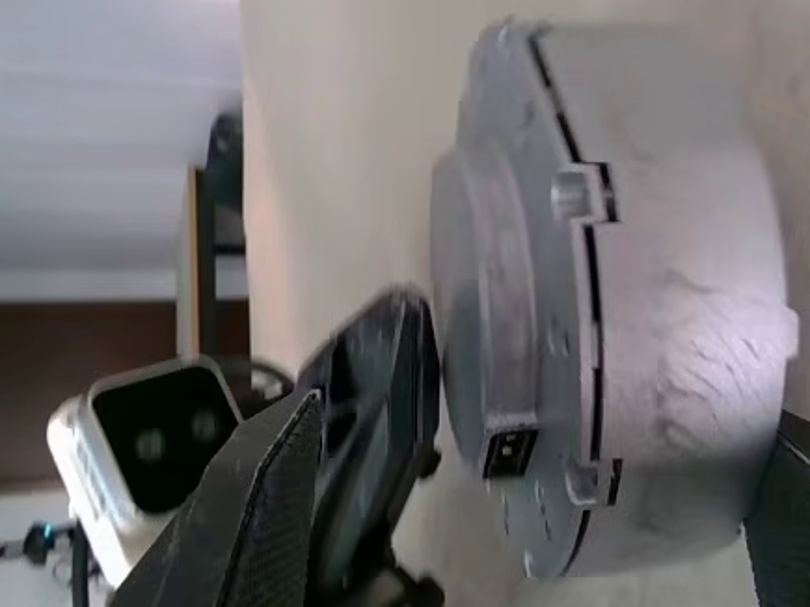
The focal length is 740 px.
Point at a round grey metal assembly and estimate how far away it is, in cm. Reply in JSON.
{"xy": [617, 323], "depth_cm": 7.8}
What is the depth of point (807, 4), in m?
0.125
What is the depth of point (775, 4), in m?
0.130
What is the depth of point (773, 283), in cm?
8.4
